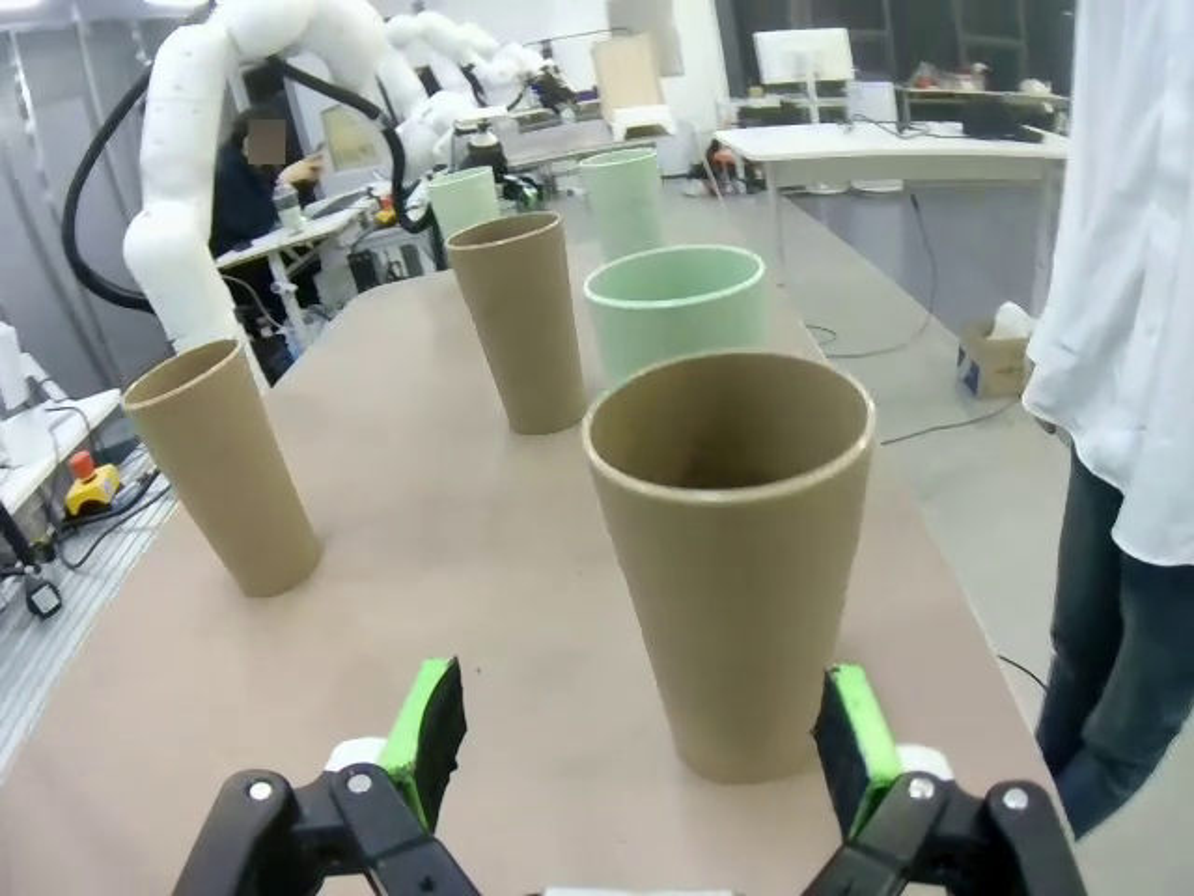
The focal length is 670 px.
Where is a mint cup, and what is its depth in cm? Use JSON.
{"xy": [719, 312], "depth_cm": 27.6}
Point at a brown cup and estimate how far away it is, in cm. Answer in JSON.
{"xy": [512, 260], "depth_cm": 43.5}
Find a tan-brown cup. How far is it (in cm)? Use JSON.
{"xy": [196, 411], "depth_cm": 32.7}
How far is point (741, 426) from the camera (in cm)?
23.7
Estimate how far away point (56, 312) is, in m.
2.54
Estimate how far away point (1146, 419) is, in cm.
40.6
